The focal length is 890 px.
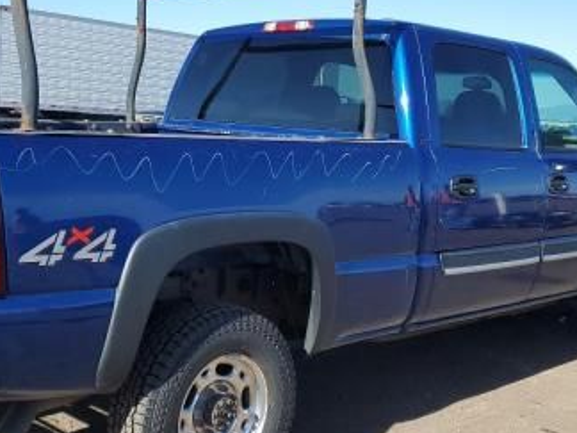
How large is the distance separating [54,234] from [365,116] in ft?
5.86

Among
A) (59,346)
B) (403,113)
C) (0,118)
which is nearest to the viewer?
(59,346)

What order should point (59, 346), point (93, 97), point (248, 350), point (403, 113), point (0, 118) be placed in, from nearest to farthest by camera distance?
1. point (59, 346)
2. point (248, 350)
3. point (403, 113)
4. point (0, 118)
5. point (93, 97)

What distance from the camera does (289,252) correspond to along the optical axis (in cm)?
360

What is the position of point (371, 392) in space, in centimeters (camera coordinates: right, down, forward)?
(45, 97, 493)

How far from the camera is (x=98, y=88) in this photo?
20859 mm

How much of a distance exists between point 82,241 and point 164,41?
2013 cm

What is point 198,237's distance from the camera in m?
3.08

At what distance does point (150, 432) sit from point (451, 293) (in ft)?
5.87

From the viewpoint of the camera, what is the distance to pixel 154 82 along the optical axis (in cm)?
2225

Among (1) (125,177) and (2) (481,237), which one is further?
(2) (481,237)

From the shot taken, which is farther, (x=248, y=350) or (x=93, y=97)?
(x=93, y=97)

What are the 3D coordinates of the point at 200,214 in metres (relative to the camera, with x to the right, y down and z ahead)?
(-0.31, -0.01, 3.09)

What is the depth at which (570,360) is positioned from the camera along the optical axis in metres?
5.89

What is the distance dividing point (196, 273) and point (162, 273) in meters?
0.57

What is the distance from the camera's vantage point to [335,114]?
4415 mm

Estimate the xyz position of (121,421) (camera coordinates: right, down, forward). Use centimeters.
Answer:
(-59, 73, 313)

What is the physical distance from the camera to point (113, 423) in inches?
125

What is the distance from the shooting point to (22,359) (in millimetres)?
2714

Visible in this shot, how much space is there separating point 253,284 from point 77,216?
4.07 feet

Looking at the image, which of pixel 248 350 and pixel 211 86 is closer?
pixel 248 350

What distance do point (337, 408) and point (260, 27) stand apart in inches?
81.2

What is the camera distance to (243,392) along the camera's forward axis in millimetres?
3507
